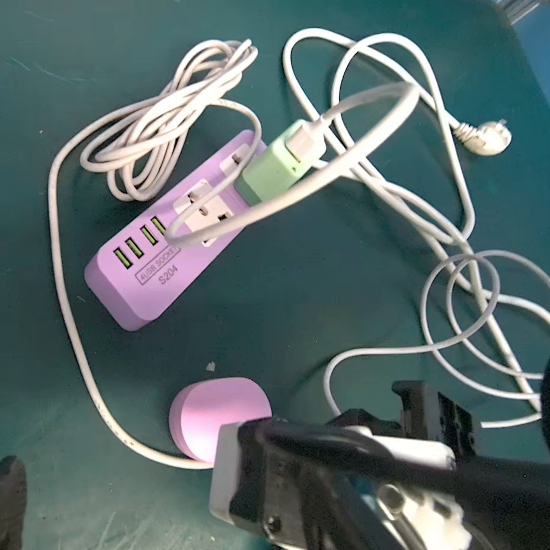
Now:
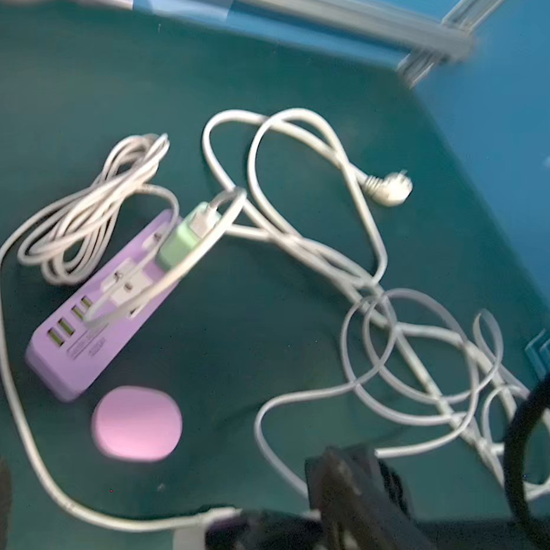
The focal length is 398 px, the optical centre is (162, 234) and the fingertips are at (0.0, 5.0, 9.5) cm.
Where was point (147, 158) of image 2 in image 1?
[229, 66]
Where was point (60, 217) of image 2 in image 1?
[129, 123]
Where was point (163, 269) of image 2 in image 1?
[246, 197]
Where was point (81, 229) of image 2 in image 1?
[156, 137]
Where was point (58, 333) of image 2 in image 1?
[126, 254]
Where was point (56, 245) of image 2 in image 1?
[129, 151]
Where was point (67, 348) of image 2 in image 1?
[135, 272]
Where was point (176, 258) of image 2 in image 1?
[271, 184]
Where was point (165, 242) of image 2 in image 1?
[248, 165]
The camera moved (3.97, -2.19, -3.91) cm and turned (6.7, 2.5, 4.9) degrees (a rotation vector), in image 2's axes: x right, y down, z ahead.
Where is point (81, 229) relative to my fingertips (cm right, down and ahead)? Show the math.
Match in image 1: (156, 137)
Lens distortion: small
With the camera's turn undone = (156, 137) rotated by (-6.7, -2.5, -4.9) degrees = (133, 187)
Disparity in x = 133 − 81 = 52 px
Pixels from centre = 133 − 162 = -29 px
Depth = (focal length × move right − pixels from centre × move ahead) ÷ disparity = (398 × 3.97 − (-29) × (-3.91)) ÷ 52 = (1580.06 − 113.39) ÷ 52 = 1466.67 ÷ 52 = 28.2 cm
Right of the camera = (x − centre x) × depth ÷ focal length = (81 − 162) × 28.2 ÷ 398 = -5.7 cm
Down from the camera = (y − centre y) × depth ÷ focal length = (229 − 234) × 28.2 ÷ 398 = -0.4 cm
Offset = (right, down, depth) − fingertips = (-5.7, -0.4, 28.2) − (0.0, 5.0, 9.5) = (-5.7, -5.4, 18.7) cm
Would closing now pinch that exact spot? no
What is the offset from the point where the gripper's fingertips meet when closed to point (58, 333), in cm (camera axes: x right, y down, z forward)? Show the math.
Match in image 1: (126, 254)
Lens distortion: small
With the camera's turn undone = (126, 254) rotated by (-6.7, -2.5, -4.9) degrees = (112, 305)
Disparity in x = 112 − 58 = 54 px
Pixels from centre = 112 − 162 = -50 px
Depth = (focal length × move right − pixels from centre × move ahead) ÷ disparity = (398 × 3.97 − (-50) × (-3.91)) ÷ 54 = (1580.06 − 195.5) ÷ 54 = 1384.56 ÷ 54 = 25.6 cm
Right of the camera ≈ -6.6 cm
Down from the camera ≈ 5.9 cm
Offset = (right, down, depth) − fingertips = (-6.6, 5.9, 25.6) − (0.0, 5.0, 9.5) = (-6.6, 0.9, 16.1) cm
Would closing now pinch that exact spot? no
